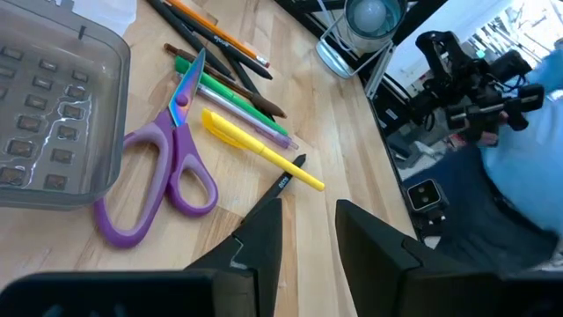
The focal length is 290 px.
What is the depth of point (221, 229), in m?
0.173
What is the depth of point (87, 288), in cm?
3.5
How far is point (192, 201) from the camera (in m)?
0.170
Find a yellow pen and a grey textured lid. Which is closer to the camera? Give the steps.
Yellow pen: pixel (259, 151), depth ≈ 21.3 cm
Grey textured lid: pixel (53, 114), depth ≈ 14.0 cm
Compare the depths: 14.0 < 21.3
Closer to the camera: grey textured lid
